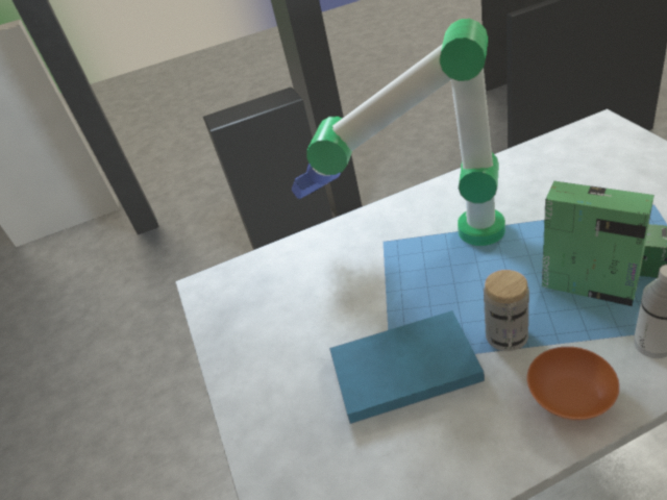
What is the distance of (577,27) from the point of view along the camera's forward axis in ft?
7.994

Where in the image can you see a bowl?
[573,382]

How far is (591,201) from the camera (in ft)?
3.321

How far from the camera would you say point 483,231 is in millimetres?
1296

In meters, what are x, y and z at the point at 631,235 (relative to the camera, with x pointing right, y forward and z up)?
(0.519, 1.000, 0.025)

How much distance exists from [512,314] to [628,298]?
263mm

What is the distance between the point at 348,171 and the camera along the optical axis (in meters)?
2.746

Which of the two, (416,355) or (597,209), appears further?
(416,355)

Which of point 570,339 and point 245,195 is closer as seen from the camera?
point 570,339

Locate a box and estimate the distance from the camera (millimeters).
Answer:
(594,241), 1046 millimeters

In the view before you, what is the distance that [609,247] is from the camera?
1038mm

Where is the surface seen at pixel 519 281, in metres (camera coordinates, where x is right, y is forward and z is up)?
(0.324, 1.013, -0.055)

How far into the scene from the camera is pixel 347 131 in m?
1.148

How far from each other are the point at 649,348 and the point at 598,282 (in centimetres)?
15.9

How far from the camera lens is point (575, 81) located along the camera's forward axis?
259.5 centimetres

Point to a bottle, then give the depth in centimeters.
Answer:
[660, 314], 93.6 centimeters

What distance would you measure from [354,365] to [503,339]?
0.277 m

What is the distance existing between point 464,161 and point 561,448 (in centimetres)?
58.7

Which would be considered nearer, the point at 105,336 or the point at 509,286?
the point at 509,286

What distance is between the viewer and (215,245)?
293.8 centimetres
